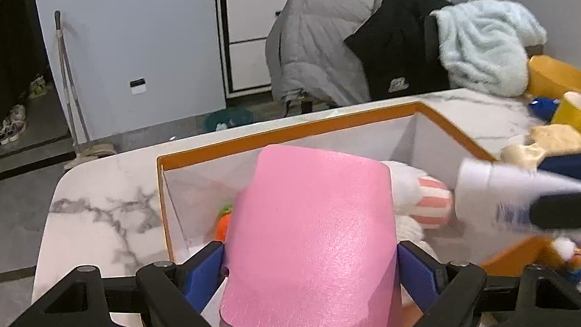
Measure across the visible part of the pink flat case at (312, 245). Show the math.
Real size ≈ 6.9 cm
Opposite edges: (225, 250), (397, 242)
Apparent size = √((397 − 225)² + (250 − 242)²) = 172 px
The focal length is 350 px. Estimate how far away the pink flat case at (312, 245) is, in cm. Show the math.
Depth = focal length × real size / apparent size = 350 × 6.9 / 172 = 14.0 cm
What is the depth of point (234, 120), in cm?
188.7
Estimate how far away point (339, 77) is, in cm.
96.5
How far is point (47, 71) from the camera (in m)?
2.686
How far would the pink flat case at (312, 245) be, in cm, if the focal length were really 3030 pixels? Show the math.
Depth = focal length × real size / apparent size = 3030 × 6.9 / 172 = 121.6 cm
